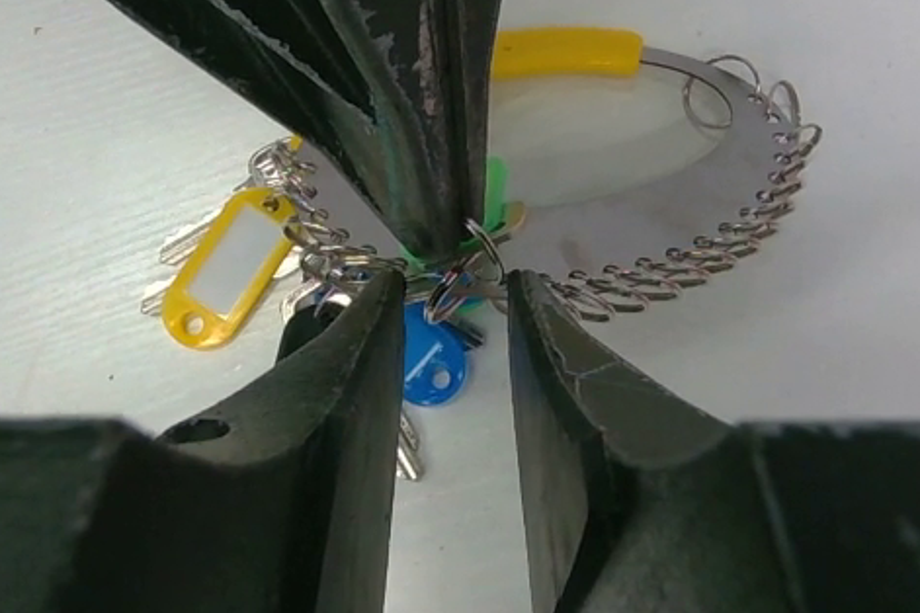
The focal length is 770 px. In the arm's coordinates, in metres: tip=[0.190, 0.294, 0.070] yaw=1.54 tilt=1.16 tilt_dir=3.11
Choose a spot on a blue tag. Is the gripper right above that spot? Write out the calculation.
Blue tag: pixel (434, 381)
Where the gripper would land: (456, 318)
Gap right in the image ≈ -0.005 m
Gap up in the image ≈ -0.017 m
Image right, in the arm's axes = (cos(yaw), sin(yaw)) = (cos(1.54), sin(1.54)) = (0.031, 1.000)
Image up, in the arm's axes = (-sin(yaw), cos(yaw)) = (-1.000, 0.031)
Move = gap right × image right + gap up × image up = -0.005 × (0.031, 1.000) + (-0.017) × (-1.000, 0.031) = (0.017, -0.006) m
Target = tip + move = (0.190, 0.294) + (0.017, -0.006) = (0.207, 0.288) m
Length of the move = √(0.017² + (-0.006)²) = 0.018 m
Lined up (within 0.02 m)? 0.018 < 0.02, so yes
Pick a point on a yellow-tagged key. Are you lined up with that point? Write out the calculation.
Yellow-tagged key: pixel (225, 274)
Where the gripper would land: (456, 318)
Gap right in the image ≈ -0.064 m
Gap up in the image ≈ 0.012 m
Image right, in the arm's axes = (cos(yaw), sin(yaw)) = (cos(1.54), sin(1.54)) = (0.031, 1.000)
Image up, in the arm's axes = (-sin(yaw), cos(yaw)) = (-1.000, 0.031)
Move = gap right × image right + gap up × image up = -0.064 × (0.031, 1.000) + 0.012 × (-1.000, 0.031) = (-0.014, -0.064) m
Target = tip + move = (0.190, 0.294) + (-0.014, -0.064) = (0.176, 0.230) m
Length of the move = √((-0.014)² + (-0.064)²) = 0.066 m
Lined up (within 0.02 m)? 0.066 ≥ 0.02, so no
